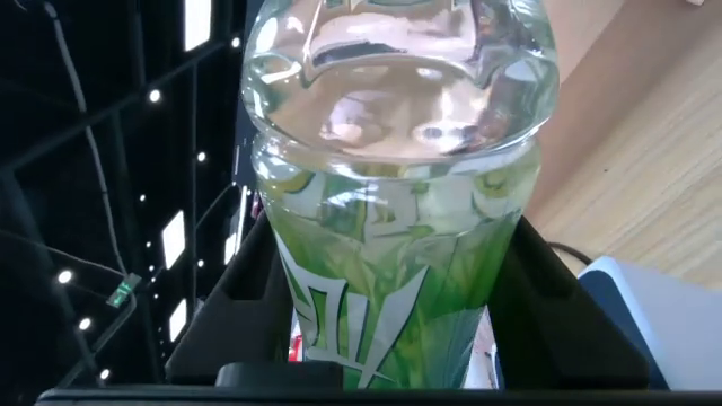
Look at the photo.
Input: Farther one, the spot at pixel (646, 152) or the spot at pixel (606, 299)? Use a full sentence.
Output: Seen from the camera, of the spot at pixel (646, 152) and the spot at pixel (606, 299) the further one is the spot at pixel (646, 152).
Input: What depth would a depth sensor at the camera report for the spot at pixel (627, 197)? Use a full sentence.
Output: From the look of it, the spot at pixel (627, 197) is 26 cm from the camera.
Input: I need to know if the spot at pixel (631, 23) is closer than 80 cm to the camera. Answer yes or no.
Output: yes
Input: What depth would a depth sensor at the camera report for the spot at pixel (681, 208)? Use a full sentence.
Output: In camera coordinates, the spot at pixel (681, 208) has a depth of 21 cm.
